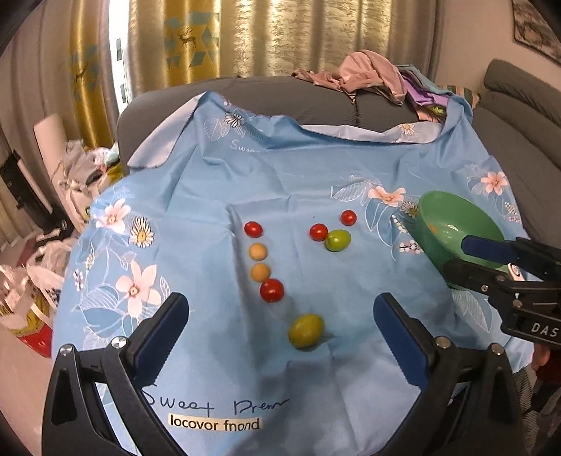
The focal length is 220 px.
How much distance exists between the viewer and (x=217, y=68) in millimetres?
821

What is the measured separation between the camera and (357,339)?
216 millimetres

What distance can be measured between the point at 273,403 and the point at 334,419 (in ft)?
0.215

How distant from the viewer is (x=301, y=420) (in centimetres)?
15.5

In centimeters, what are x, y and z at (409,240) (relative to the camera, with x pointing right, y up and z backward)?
(20.8, -2.0, -31.7)

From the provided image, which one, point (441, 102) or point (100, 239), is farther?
point (441, 102)

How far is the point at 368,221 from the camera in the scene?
39.0 cm

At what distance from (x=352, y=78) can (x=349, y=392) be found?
803 mm

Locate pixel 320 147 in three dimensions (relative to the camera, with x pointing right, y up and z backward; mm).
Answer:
(121, 245, -637)

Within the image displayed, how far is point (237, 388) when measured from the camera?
0.618 ft

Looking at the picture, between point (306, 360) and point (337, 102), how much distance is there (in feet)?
2.323

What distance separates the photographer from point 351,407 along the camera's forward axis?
0.551 feet

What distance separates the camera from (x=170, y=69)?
741 millimetres

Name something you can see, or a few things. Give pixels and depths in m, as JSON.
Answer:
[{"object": "blue floral cloth", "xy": [283, 182], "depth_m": 0.457}, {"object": "yellow-green fruit", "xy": [306, 330], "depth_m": 0.220}, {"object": "green fruit", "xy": [337, 240], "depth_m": 0.330}]

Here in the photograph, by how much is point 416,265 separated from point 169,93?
75.6 centimetres

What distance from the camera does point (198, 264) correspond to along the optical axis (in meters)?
0.309

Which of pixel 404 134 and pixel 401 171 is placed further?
pixel 404 134

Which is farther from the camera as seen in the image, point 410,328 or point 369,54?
point 369,54
